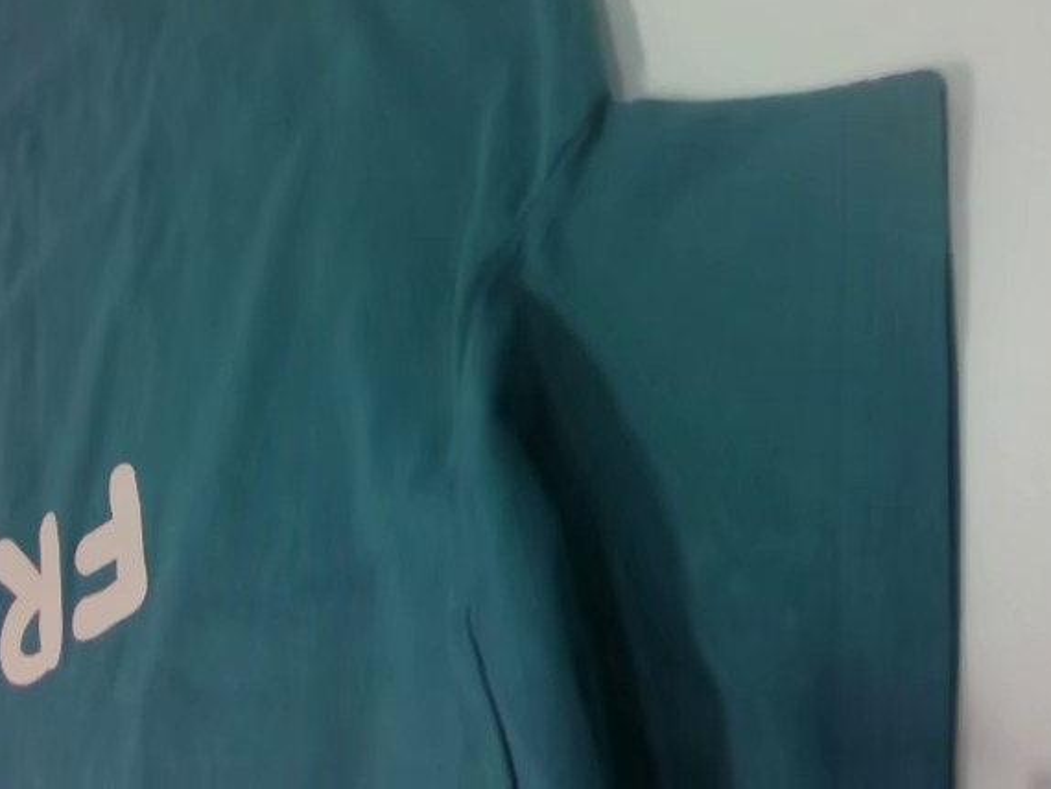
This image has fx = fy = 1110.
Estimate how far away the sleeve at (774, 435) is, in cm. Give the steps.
Physical size ≈ 9.2 cm
Edges: (528, 445), (954, 429)
Size in the image = sqrt((954 - 528)^2 + (445 - 429)^2) = 426 px
Distance = focal length * physical size / size in the image = 1110 * 9.2 / 426 = 24.0 cm
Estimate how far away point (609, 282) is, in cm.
26.2
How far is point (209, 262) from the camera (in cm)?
34.7
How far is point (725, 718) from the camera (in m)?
0.217
